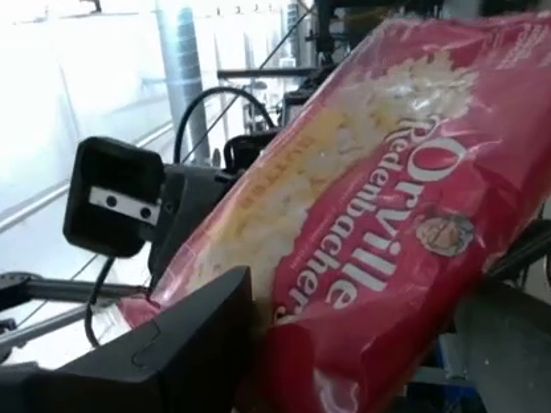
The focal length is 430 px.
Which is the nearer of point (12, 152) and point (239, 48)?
point (12, 152)

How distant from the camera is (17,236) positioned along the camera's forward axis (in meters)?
2.505

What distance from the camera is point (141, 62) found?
10.970 feet

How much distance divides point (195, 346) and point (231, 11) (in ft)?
13.081

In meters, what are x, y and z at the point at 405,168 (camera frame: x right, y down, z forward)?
(0.034, -0.010, 0.109)

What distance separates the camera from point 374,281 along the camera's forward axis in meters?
0.096

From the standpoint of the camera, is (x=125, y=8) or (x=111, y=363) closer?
(x=111, y=363)

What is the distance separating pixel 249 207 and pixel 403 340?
64 mm

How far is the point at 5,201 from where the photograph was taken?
7.904 ft

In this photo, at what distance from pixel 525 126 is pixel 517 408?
0.201 feet

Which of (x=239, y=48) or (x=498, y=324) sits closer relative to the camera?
(x=498, y=324)

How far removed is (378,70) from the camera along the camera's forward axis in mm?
141

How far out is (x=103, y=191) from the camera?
0.838 feet

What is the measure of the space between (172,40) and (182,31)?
4.07 inches

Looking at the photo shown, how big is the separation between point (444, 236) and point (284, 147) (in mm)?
66

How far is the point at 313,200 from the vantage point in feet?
0.395

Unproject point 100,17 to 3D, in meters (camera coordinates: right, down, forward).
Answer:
(-1.127, -1.220, 2.907)

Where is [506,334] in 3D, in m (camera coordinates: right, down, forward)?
(0.044, 0.024, 0.077)

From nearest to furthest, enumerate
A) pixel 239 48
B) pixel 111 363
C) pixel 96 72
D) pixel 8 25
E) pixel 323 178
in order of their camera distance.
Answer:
1. pixel 111 363
2. pixel 323 178
3. pixel 8 25
4. pixel 96 72
5. pixel 239 48

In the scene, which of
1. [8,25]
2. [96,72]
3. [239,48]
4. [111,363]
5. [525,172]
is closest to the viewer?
[111,363]

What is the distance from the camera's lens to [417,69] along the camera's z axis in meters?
0.130

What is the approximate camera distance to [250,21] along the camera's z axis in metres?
3.699
